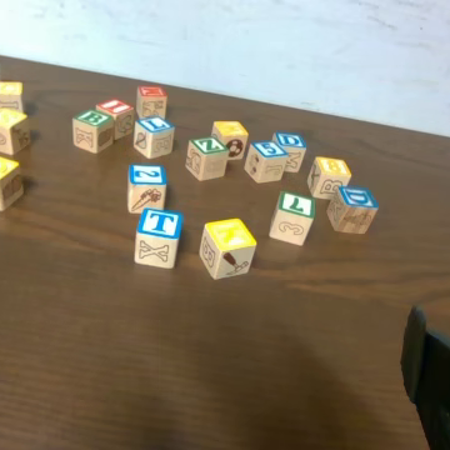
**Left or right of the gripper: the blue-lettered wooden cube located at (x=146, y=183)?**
left

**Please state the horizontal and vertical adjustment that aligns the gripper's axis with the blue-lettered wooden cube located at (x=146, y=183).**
left 40 mm, down 35 mm

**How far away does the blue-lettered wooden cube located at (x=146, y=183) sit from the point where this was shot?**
326 mm

